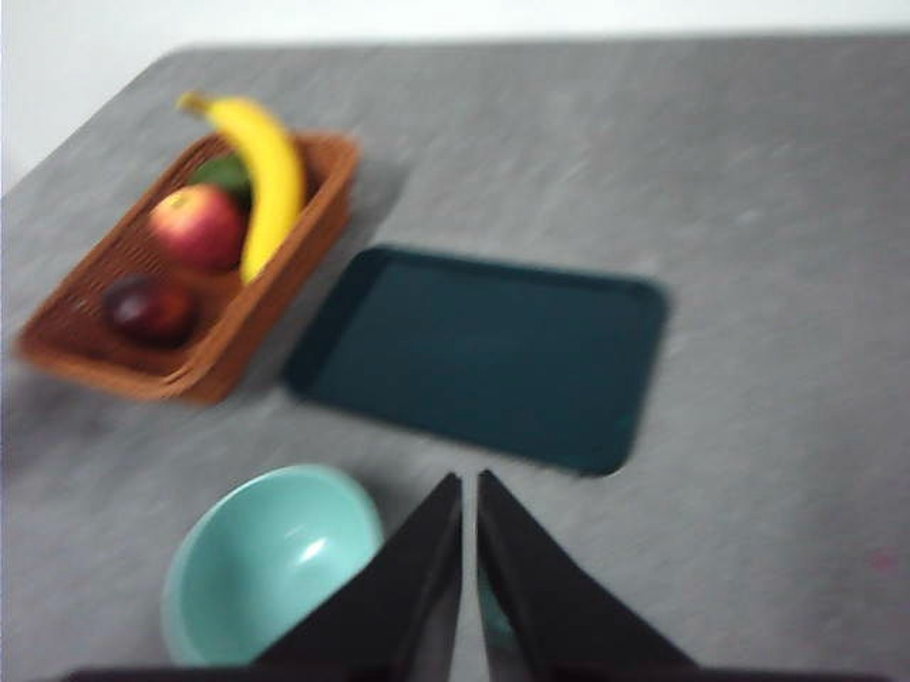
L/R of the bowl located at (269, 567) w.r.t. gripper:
Left.
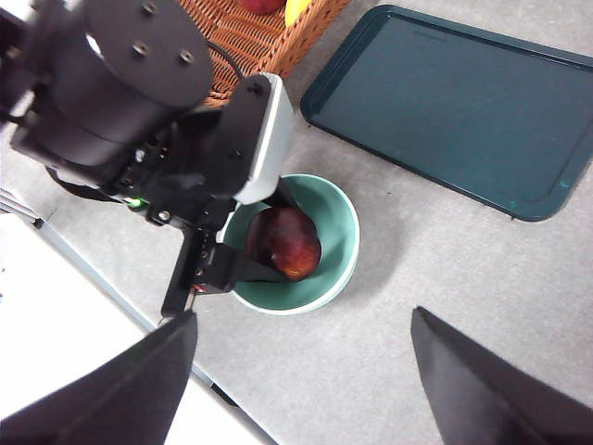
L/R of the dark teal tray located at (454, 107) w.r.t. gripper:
Right.
